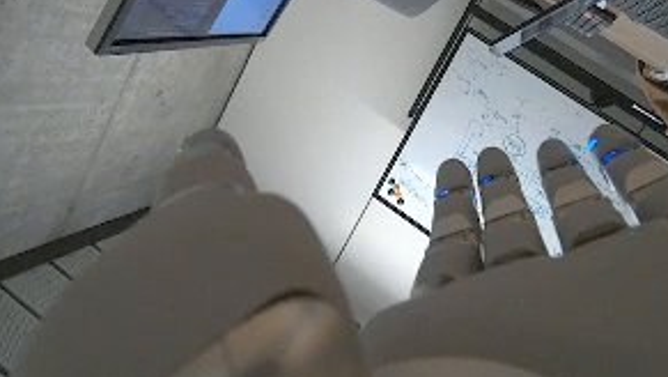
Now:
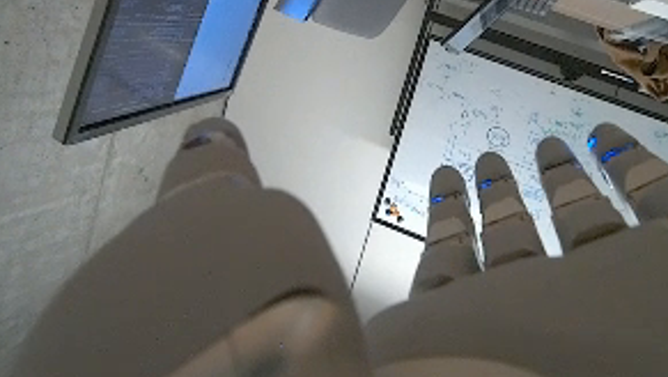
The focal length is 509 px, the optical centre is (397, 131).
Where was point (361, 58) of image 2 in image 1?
[395, 35]
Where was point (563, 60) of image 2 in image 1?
[596, 85]
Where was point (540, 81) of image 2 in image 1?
[569, 101]
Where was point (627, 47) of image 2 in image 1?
[664, 88]
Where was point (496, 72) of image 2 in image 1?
[527, 81]
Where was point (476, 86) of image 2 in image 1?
[503, 89]
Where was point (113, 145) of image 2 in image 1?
[137, 63]
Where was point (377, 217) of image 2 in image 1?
[379, 194]
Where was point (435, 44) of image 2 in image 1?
[473, 39]
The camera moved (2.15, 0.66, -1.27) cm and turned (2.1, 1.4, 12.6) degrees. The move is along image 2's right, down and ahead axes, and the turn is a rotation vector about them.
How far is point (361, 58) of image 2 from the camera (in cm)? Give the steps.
In image 1: (395, 35)
Lens distortion: small, but non-square pixels can throw off triangulation
Depth ~ 245.4 cm
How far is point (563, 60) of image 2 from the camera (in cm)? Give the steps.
In image 1: (596, 85)
Lens distortion: small
Without the rotation = (596, 85) rotated by (-2.1, -1.4, -12.6) degrees = (569, 64)
Disparity in x = 569 - 563 = 6 px, too small to triangulate
Depth ~ 203.4 cm
